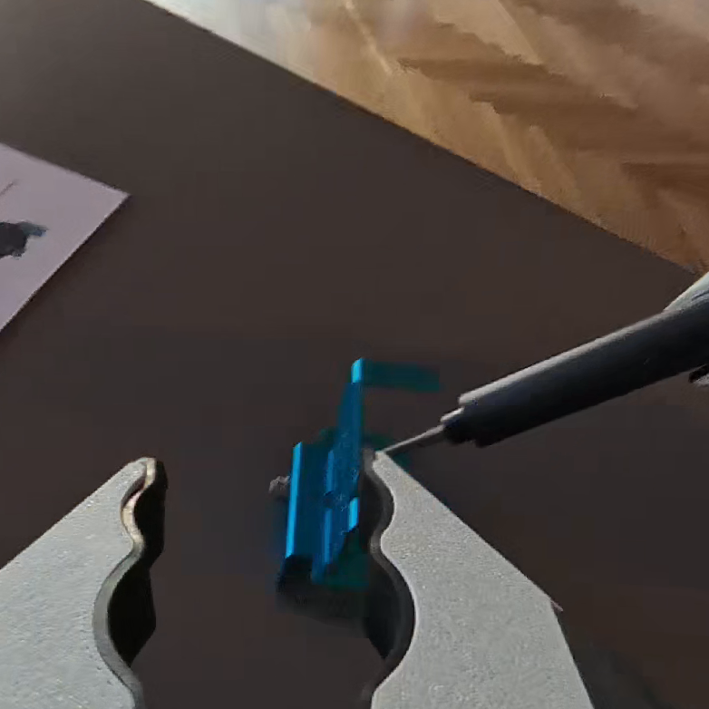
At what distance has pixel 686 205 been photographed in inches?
105.82

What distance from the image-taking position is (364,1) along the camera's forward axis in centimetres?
328.0

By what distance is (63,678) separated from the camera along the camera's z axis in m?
0.074

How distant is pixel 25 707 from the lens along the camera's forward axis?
0.069 meters

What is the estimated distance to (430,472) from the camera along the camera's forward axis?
0.272 metres

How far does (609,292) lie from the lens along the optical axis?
37.3 centimetres

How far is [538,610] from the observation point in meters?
0.092

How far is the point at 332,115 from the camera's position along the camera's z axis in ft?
1.420

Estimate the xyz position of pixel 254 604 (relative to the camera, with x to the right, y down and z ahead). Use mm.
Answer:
(-32, 81, 216)

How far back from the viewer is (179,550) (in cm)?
22.4
